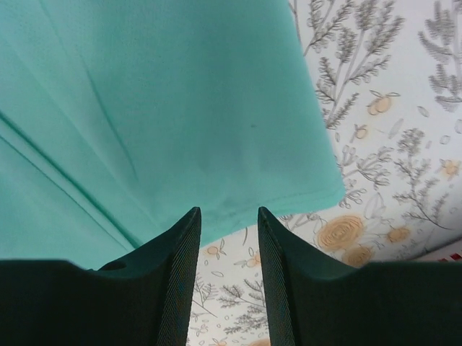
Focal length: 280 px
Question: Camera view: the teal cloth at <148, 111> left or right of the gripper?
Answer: Left.

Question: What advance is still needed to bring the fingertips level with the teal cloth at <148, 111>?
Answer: 1.6 inches.

